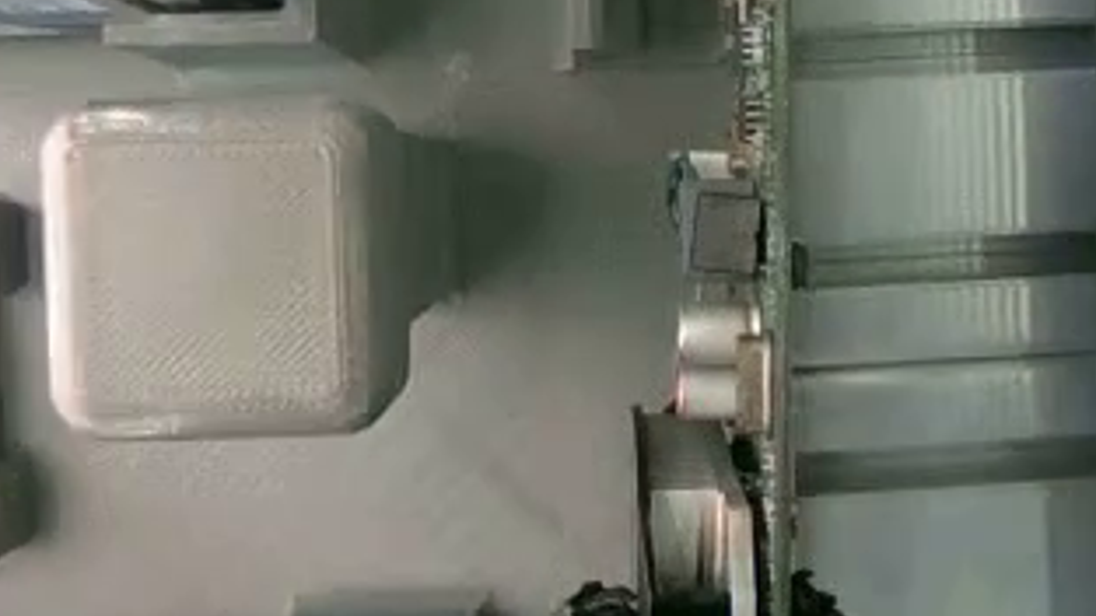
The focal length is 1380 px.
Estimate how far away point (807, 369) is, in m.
0.267
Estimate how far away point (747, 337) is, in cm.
14.8
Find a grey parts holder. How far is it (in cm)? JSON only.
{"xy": [264, 323], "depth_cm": 11.8}
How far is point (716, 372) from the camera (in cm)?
15.1
